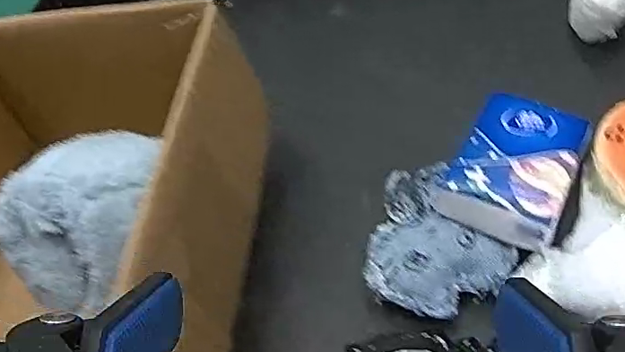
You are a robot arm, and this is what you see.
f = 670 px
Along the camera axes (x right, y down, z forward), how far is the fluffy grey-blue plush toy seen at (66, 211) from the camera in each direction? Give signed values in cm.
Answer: (-10.1, 3.3, 23.5)
